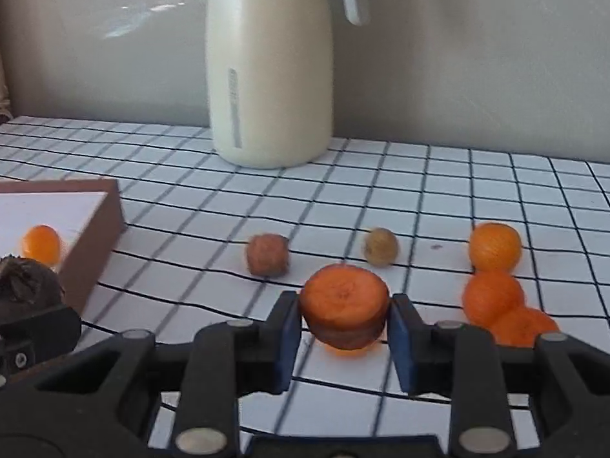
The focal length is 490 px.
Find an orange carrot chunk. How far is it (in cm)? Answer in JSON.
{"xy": [345, 306], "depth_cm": 13.5}
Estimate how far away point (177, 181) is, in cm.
46.5
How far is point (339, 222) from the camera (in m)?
0.40
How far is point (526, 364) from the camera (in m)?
0.09
